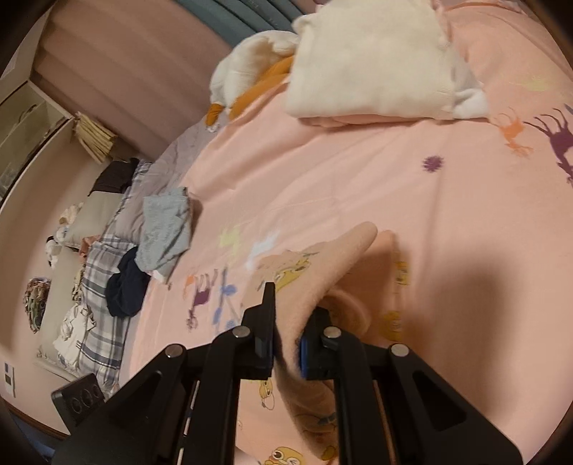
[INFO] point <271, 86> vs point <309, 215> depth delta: 9.2 cm
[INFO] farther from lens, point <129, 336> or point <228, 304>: point <129, 336>
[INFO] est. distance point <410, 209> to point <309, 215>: 13.0 cm
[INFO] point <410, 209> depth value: 18.6 cm
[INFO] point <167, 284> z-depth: 51.7 cm
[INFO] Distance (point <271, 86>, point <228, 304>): 41.4 cm
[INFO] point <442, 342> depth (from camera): 11.6 cm
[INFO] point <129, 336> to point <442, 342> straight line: 88.7 cm
